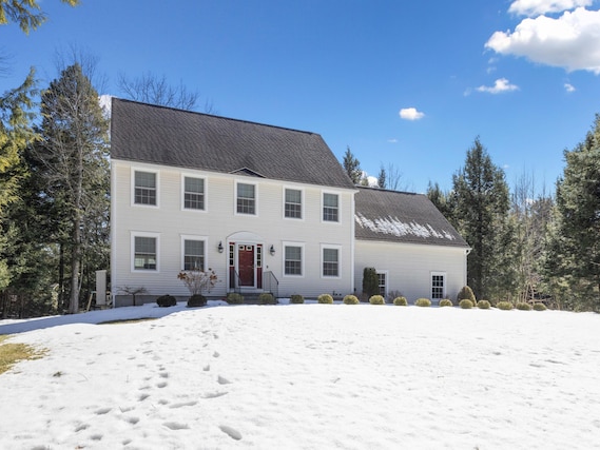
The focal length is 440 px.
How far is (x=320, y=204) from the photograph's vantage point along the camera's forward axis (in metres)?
20.8

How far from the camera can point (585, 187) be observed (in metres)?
23.2

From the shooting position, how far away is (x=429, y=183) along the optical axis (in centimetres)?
3825

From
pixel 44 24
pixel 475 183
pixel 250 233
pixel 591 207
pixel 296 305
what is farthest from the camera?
pixel 475 183

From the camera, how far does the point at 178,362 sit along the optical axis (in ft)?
23.5

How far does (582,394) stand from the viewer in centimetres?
613

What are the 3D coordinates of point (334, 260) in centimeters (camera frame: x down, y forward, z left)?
(170, 2087, -165)

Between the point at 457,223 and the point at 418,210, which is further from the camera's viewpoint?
the point at 457,223

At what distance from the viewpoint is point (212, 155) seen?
1934 centimetres

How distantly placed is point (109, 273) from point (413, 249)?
1741 cm

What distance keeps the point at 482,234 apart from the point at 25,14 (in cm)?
2880

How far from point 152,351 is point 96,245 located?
20016 millimetres

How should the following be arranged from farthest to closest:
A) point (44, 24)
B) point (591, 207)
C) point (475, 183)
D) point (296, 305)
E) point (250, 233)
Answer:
point (475, 183)
point (591, 207)
point (250, 233)
point (296, 305)
point (44, 24)

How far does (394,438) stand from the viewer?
4.44 meters

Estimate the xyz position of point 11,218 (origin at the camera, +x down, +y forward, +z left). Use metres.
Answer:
(-0.32, 21.95, 14.60)

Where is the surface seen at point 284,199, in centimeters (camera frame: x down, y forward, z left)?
(-116, 2007, 73)

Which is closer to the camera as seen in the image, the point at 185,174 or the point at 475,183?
the point at 185,174

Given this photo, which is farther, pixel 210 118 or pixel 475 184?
pixel 475 184

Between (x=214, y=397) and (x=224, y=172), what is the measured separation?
46.3 feet

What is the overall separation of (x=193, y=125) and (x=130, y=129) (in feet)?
10.2

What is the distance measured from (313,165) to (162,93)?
719 inches

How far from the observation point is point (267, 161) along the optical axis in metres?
20.5

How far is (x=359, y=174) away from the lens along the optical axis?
41.7 metres
